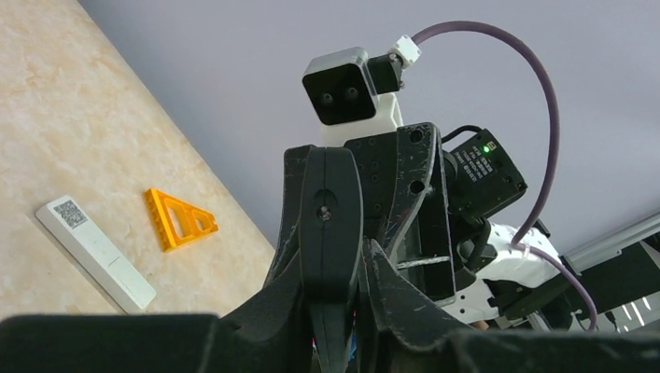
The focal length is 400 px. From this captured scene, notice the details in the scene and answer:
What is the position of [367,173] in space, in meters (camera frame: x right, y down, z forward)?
(0.023, -0.008, 0.249)

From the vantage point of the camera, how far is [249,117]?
32.13 inches

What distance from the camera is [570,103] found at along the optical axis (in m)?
0.767

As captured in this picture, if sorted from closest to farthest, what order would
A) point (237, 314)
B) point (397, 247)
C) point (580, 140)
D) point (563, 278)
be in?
1. point (237, 314)
2. point (397, 247)
3. point (563, 278)
4. point (580, 140)

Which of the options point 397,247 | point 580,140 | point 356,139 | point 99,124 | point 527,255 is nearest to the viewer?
point 397,247

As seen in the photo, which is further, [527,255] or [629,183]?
[629,183]

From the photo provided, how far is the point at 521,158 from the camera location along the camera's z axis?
0.806 meters

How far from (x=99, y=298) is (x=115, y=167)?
0.673 ft

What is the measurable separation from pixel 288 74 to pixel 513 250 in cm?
53.3

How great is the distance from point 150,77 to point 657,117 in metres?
0.996

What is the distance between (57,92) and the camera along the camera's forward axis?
1.806ft

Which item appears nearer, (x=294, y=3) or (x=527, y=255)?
(x=527, y=255)

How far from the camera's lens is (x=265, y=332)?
7.1cm

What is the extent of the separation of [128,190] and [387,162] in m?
0.452

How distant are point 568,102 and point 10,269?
884mm

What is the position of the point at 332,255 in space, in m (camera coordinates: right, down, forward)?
(0.001, 0.016, 0.091)

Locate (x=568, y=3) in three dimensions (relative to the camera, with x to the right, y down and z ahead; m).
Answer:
(0.425, -0.328, 0.709)

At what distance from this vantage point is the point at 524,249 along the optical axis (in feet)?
1.452

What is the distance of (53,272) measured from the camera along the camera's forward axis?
407 mm

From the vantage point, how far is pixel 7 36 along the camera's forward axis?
53.0 cm

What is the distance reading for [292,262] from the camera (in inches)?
4.57

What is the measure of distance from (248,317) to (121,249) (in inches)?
19.09

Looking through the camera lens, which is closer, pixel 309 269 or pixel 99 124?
pixel 309 269
